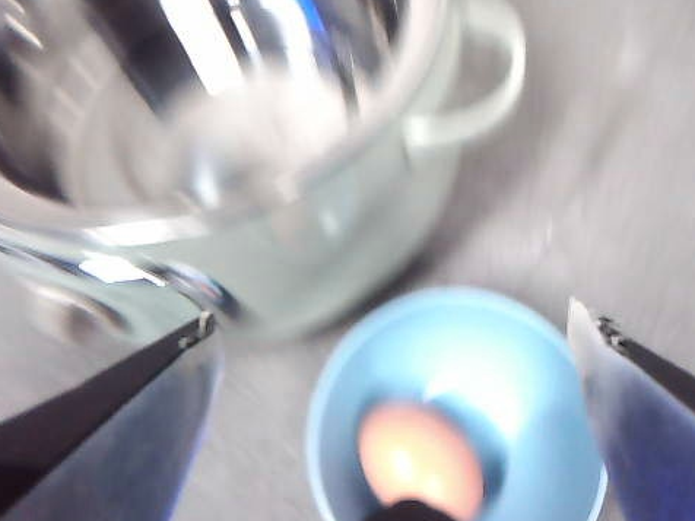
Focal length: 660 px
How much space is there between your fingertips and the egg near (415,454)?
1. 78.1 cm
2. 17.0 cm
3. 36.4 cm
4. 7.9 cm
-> 2. 17.0 cm
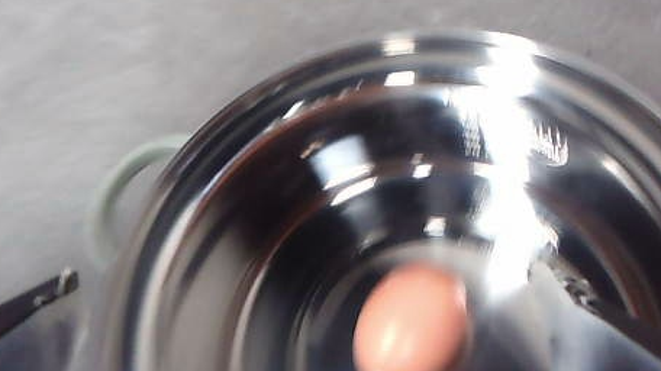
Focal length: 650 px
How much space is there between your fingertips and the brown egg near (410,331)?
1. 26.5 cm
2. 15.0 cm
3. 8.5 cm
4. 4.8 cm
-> 2. 15.0 cm
